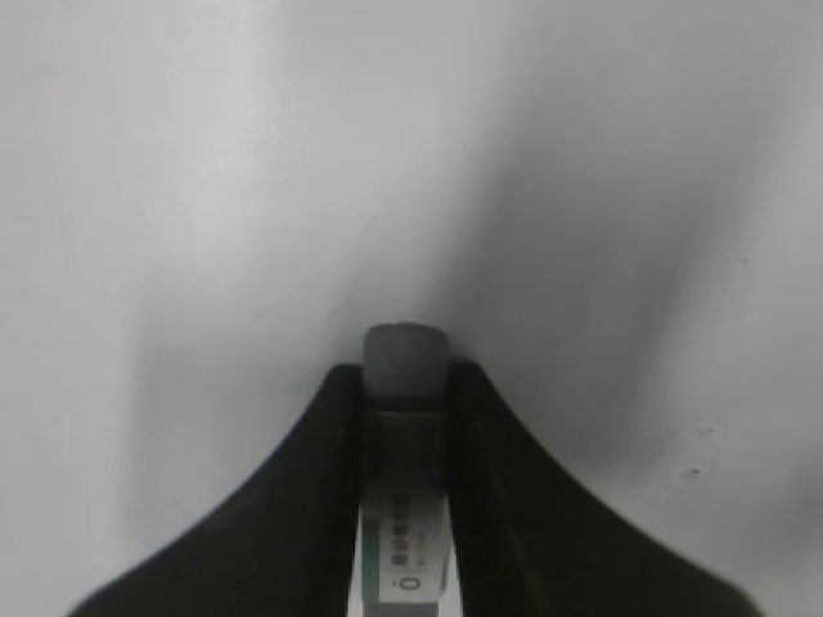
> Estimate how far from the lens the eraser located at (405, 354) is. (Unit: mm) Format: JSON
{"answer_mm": 109}
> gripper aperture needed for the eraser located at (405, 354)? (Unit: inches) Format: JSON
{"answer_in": 0.6}
